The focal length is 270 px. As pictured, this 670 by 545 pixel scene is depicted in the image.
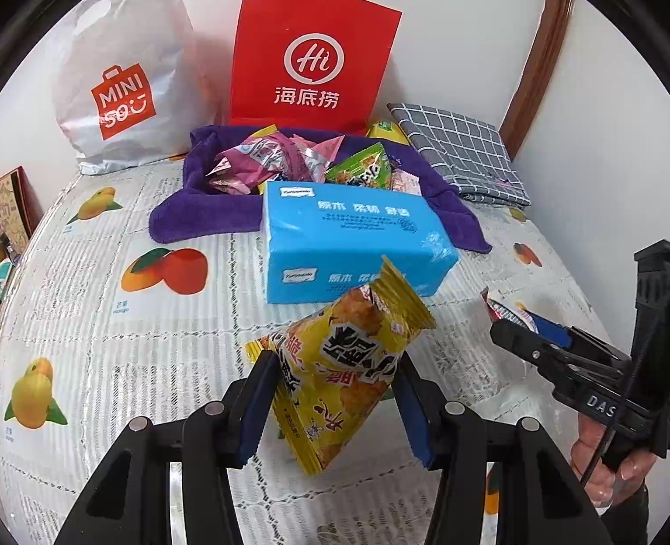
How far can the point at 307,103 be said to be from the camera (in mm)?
347

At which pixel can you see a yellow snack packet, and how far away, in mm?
(347, 369), 91 mm

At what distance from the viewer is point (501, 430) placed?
62 mm

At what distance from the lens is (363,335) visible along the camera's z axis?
0.086 metres

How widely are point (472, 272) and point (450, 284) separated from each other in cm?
4.9

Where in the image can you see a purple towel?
(199, 212)

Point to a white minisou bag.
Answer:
(120, 85)

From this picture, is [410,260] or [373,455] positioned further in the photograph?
[410,260]

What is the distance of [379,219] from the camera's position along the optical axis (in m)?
0.201

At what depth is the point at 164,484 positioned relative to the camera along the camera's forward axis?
47 mm

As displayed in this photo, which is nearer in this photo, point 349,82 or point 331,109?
point 349,82

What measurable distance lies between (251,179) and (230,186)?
0.111 feet

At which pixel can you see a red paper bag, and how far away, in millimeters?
(312, 59), 290 millimeters

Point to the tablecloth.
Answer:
[120,334]

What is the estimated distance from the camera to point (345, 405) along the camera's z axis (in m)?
0.094

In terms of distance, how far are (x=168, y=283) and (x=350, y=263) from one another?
0.481 ft

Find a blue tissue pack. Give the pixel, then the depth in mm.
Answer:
(356, 242), 181 mm

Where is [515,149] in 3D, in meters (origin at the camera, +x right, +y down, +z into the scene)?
(0.503, -0.352, 0.572)

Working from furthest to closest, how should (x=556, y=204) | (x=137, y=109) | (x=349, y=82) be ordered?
(x=556, y=204) > (x=349, y=82) > (x=137, y=109)

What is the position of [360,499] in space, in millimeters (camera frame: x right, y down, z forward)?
(16, 135, 118)

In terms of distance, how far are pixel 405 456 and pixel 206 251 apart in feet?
0.742

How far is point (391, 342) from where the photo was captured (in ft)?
0.286

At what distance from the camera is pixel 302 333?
100 mm
